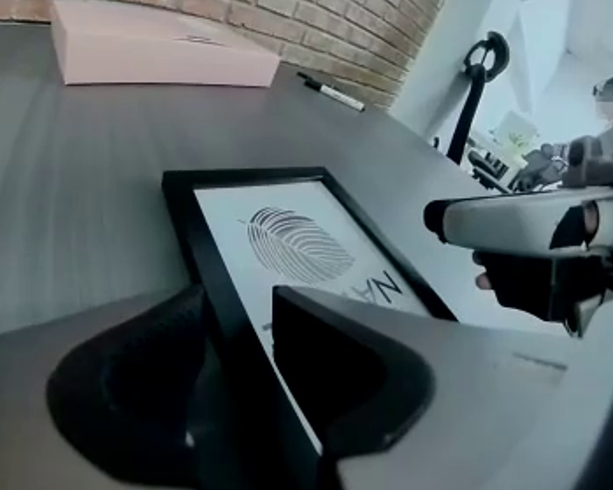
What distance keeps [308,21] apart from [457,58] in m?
0.704

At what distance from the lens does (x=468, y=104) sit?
779 millimetres

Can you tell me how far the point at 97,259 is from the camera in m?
0.107

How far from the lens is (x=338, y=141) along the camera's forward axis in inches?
13.71

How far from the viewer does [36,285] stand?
83mm

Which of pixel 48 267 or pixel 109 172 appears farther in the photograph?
pixel 109 172

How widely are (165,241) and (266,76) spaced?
35.0cm

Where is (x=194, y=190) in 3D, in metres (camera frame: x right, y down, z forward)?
(-0.071, -0.033, 0.157)

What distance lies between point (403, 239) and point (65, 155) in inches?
11.15

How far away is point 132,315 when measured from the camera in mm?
75

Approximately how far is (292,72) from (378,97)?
60.3 cm

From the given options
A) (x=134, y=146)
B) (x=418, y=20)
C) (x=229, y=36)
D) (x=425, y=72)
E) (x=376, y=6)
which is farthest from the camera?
(x=425, y=72)

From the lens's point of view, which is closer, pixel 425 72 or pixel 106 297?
pixel 106 297

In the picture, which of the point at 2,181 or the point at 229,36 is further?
the point at 229,36

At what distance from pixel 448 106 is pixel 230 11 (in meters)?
0.948

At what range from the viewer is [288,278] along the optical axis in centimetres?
15.4

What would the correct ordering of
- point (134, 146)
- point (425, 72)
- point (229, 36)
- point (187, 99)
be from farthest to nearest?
point (425, 72), point (229, 36), point (187, 99), point (134, 146)

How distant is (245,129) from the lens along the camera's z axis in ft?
0.837

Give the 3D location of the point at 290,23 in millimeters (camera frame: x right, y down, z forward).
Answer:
(-11, -540, 513)

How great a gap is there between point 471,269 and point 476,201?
17.3 centimetres

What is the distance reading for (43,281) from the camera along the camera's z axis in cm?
8.6

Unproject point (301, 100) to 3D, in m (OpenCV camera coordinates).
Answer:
(0.000, -0.242, 0.411)

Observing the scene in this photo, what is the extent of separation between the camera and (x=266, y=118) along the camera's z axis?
0.976 feet
